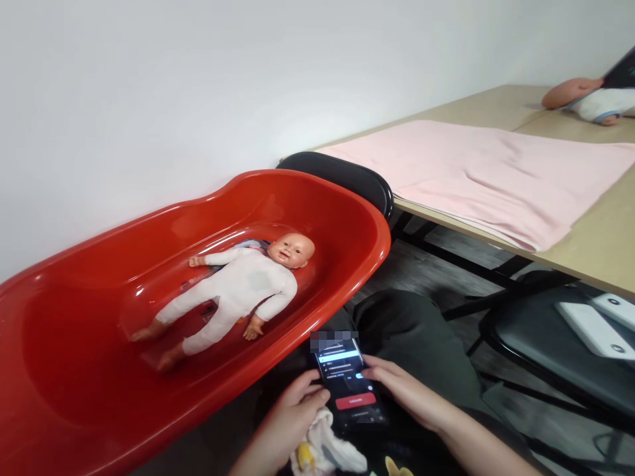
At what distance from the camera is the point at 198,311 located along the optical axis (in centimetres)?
48.6

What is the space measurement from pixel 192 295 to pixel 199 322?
0.098 meters

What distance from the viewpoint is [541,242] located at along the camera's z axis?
423 mm

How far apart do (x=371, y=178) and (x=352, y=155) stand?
21.4 cm

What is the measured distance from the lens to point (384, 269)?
3.924 ft

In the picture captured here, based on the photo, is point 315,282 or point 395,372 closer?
point 395,372

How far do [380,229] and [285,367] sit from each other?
1.310 feet

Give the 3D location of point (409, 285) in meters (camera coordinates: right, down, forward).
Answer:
(0.457, 0.321, 1.171)

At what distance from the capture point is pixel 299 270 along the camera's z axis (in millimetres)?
583

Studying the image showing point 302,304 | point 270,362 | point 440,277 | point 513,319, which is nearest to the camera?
point 270,362

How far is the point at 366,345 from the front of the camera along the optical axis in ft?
1.632

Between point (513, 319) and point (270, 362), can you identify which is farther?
point (513, 319)

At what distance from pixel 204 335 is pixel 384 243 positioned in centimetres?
44.8

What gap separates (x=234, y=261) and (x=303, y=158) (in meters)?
0.417

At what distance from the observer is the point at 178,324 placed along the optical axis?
460mm

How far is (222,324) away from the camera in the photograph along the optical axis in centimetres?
42.6

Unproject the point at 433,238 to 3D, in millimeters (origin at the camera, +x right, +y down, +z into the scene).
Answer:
(715, 3, 1474)

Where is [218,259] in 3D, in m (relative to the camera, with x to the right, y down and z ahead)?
(-0.270, 0.079, 0.537)

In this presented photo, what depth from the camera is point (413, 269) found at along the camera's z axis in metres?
1.257

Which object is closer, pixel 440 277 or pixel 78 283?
pixel 78 283

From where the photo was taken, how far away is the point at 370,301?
0.618 m

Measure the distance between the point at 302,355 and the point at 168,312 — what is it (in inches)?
12.49

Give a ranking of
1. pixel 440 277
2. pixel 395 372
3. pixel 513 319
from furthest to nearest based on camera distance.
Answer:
pixel 440 277, pixel 513 319, pixel 395 372
